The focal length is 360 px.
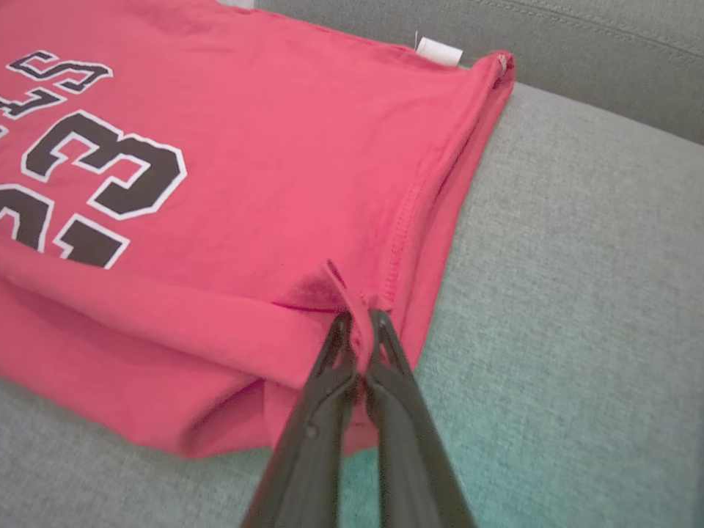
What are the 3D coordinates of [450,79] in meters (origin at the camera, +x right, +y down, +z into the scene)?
(0.056, -0.105, 0.213)

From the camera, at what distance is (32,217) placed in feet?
0.51

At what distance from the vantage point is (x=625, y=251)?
0.16 meters

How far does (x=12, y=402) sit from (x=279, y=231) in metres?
0.12

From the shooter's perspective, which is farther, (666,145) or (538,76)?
(538,76)

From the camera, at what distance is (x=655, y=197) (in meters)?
0.18

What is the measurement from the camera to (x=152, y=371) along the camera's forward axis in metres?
0.12

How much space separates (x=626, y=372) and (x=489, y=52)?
300 mm

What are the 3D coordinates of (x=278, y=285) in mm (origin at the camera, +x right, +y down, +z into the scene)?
(-29, 9, 142)

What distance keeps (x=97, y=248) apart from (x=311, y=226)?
0.290ft

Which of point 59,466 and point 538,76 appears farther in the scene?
point 538,76

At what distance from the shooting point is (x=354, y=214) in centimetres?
15.9

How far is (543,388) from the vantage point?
0.13 meters

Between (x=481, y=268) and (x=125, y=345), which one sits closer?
(x=125, y=345)

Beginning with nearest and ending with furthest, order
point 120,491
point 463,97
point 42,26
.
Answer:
point 120,491, point 463,97, point 42,26

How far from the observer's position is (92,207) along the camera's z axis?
0.514ft

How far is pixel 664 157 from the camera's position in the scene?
0.652 ft

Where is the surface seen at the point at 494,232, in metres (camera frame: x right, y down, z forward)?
(0.063, -0.014, 0.160)

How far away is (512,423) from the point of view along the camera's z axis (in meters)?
0.12

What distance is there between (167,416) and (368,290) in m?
0.08

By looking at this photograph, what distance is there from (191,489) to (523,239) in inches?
6.38

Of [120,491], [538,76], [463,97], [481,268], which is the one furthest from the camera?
[538,76]

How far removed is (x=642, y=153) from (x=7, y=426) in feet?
1.05
